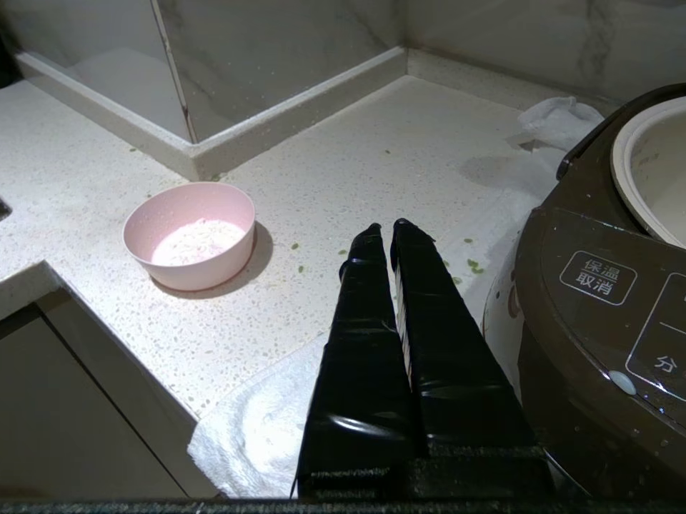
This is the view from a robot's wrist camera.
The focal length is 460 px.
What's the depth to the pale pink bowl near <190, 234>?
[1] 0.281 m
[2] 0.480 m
[2] 0.480 m
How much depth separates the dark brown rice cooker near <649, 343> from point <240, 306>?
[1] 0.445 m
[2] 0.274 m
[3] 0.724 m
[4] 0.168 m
[2] 0.274 m
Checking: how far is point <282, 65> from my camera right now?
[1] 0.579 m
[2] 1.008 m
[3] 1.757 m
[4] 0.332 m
[1] 0.579 m
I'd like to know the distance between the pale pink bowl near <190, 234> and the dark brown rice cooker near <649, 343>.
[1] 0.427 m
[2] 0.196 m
[1] 0.427 m
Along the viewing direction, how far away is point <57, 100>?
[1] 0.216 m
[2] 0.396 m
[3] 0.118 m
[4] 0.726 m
[4] 0.726 m
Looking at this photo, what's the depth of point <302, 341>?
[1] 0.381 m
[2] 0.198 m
[1] 0.381 m
